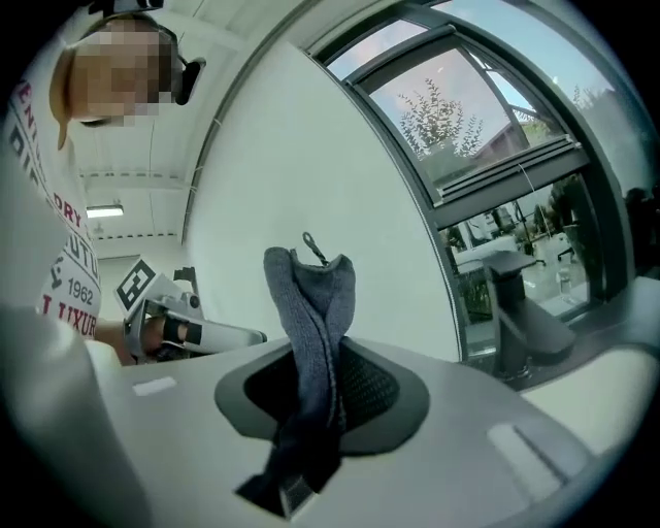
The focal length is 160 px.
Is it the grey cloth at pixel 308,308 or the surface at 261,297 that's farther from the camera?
surface at 261,297
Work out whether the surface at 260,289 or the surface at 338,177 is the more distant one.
surface at 260,289
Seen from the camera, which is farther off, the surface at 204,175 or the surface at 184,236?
surface at 184,236
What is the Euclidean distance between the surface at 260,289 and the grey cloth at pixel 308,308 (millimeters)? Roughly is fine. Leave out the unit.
610
